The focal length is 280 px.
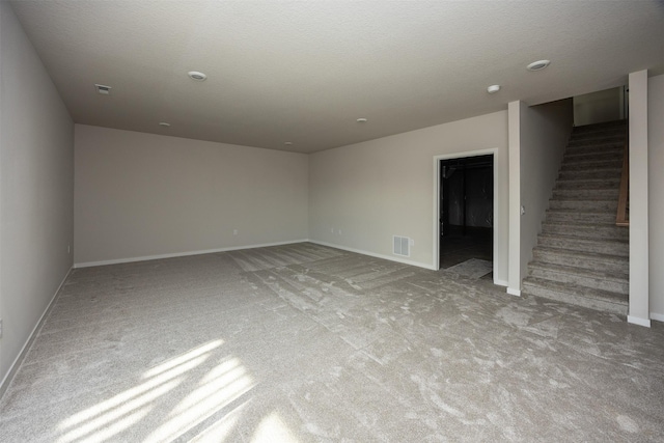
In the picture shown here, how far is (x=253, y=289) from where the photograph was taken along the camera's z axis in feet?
12.4

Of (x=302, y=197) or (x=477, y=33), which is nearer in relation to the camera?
(x=477, y=33)

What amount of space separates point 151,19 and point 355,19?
144 centimetres

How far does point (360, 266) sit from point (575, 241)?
3.12 m

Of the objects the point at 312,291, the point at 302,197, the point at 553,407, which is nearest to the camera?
the point at 553,407

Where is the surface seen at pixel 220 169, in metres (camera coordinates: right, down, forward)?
(-2.53, -1.18, 6.36)

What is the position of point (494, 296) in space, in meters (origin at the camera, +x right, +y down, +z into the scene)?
(2.04, 0.94, 3.52)

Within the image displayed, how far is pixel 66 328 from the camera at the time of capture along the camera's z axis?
2.64m

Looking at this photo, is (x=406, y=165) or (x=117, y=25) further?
(x=406, y=165)

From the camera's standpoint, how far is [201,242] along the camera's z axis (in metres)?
6.21

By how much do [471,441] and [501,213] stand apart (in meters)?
3.38

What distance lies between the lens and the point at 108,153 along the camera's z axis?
5.11 m

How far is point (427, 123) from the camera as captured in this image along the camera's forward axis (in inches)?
184

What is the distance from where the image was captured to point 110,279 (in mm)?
4191

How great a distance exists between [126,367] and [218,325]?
0.80 m

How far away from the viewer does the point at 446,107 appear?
384 cm

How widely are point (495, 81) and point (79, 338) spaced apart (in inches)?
187

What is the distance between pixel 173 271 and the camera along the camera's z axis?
472cm

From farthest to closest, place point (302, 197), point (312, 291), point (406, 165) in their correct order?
1. point (302, 197)
2. point (406, 165)
3. point (312, 291)

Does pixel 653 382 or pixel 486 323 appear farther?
pixel 486 323

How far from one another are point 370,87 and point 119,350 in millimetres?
3477

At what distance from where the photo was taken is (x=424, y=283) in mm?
4043

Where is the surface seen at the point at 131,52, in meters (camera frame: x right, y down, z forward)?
(-1.74, -1.47, 2.43)
